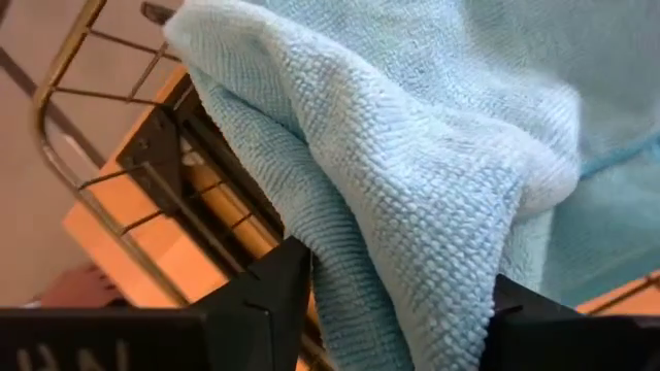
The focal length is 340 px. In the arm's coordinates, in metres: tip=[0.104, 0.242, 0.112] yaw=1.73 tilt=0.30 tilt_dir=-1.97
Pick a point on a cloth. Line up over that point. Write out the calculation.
Cloth: pixel (317, 92)
Spot straight below the gripper: (363, 246)
Offset right in the image ≈ -0.011 m
Offset up in the image ≈ 0.048 m
Image right, in the arm's axes = (cos(yaw), sin(yaw)) = (cos(1.73), sin(1.73)) = (-0.159, 0.987)
Image up, in the arm's axes = (-sin(yaw), cos(yaw)) = (-0.987, -0.159)
Move = offset right * image right + offset up * image up = -0.011 * (-0.159, 0.987) + 0.048 * (-0.987, -0.159) = (-0.046, -0.018) m
Goal = tip + move = (0.104, 0.242) + (-0.046, -0.018) = (0.058, 0.224) m
Distance to move = sqrt((-0.046)^2 + (-0.018)^2) = 0.049 m
Already lined up (within 0.02 m)? 0.049 >= 0.02, so no
